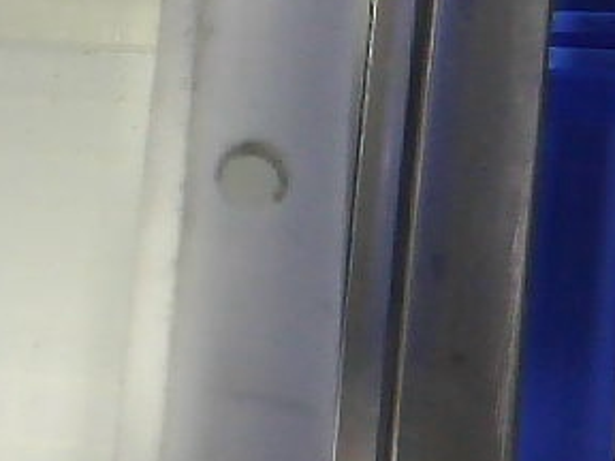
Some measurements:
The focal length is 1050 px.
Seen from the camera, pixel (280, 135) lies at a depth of 3 inches.
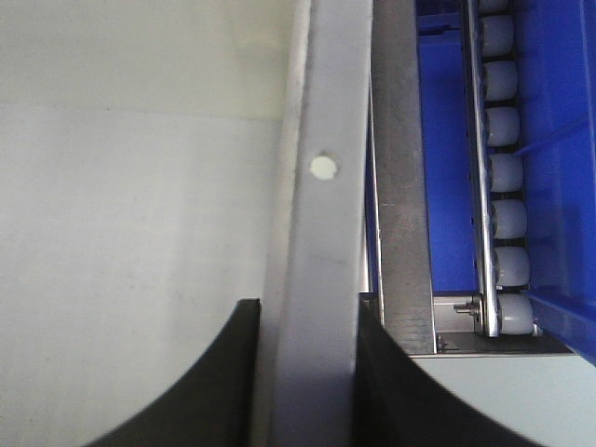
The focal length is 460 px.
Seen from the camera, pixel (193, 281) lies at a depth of 12 inches.
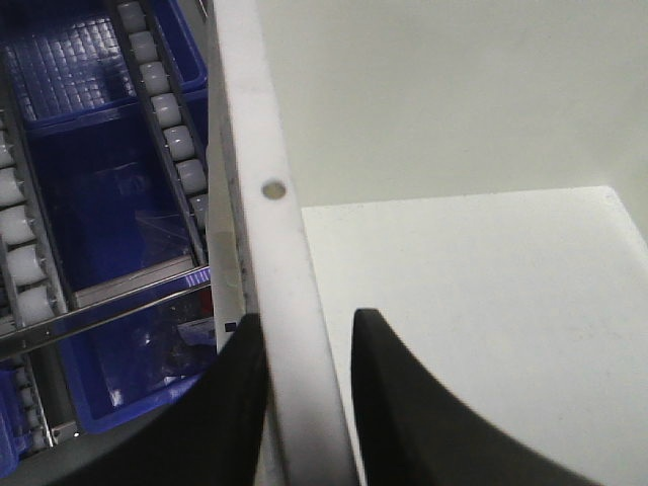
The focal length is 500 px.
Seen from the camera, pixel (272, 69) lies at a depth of 9 inches.
